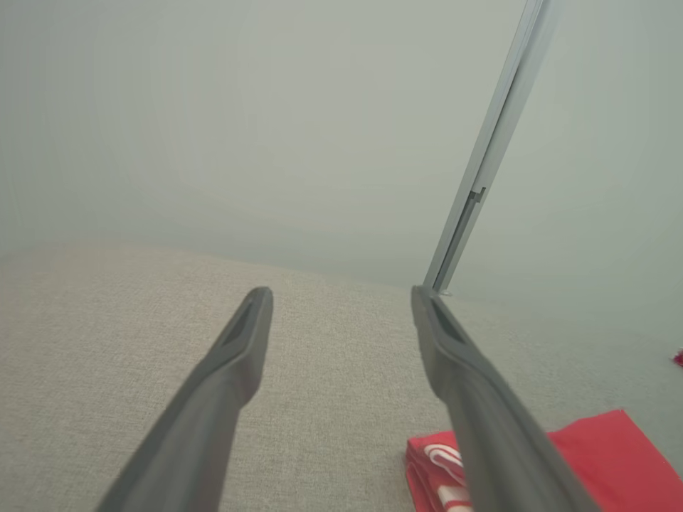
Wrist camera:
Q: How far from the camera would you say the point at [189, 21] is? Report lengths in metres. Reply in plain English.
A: The depth of the point at [189, 21] is 0.566 m.
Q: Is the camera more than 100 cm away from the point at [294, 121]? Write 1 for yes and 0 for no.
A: 0
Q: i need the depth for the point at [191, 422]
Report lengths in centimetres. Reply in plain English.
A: The depth of the point at [191, 422] is 6.4 cm.
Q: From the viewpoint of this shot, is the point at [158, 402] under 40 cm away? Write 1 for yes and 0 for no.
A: 1
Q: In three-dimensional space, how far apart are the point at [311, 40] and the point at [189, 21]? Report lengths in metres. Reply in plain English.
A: The estimated distance from the point at [189, 21] to the point at [311, 40] is 0.196 m.
